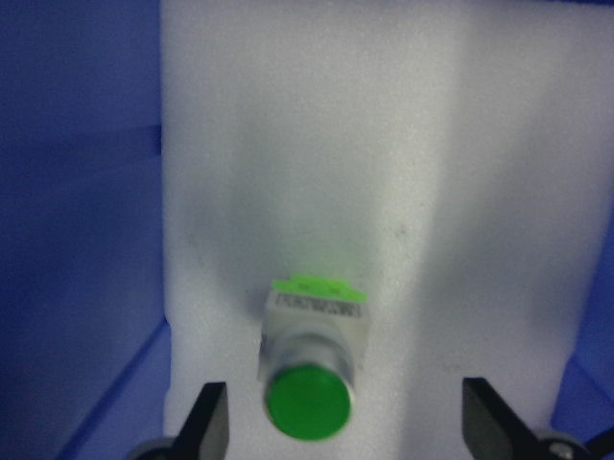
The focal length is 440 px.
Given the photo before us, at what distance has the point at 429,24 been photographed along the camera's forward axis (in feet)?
0.59

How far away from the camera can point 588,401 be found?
195 mm

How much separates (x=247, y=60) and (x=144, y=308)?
4.50 inches

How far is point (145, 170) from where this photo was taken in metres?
0.18

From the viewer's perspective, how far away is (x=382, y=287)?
0.690ft

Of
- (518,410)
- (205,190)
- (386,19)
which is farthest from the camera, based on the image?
(518,410)

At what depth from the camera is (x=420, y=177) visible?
0.642 feet

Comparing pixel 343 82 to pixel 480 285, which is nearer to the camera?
pixel 343 82

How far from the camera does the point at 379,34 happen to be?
18.1cm

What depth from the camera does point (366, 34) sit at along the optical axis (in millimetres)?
181

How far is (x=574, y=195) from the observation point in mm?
193

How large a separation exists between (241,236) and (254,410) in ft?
0.31

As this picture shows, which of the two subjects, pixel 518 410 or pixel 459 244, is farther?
pixel 518 410

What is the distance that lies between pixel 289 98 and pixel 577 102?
0.12m

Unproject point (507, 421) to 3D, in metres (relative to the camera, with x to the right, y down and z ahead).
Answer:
(0.053, 0.051, 0.118)

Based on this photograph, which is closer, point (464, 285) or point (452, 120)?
point (452, 120)

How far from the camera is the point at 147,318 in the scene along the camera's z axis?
197 mm

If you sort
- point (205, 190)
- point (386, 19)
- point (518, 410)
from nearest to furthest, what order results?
point (386, 19) → point (205, 190) → point (518, 410)

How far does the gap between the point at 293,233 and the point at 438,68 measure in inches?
3.71

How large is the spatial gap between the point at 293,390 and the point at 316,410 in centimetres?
1.1

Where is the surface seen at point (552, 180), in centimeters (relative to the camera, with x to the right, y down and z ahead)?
(10.5, -2.1, 19.3)

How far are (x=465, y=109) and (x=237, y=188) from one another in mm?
104

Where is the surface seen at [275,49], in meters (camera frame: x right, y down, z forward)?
(-0.014, -0.075, 0.184)
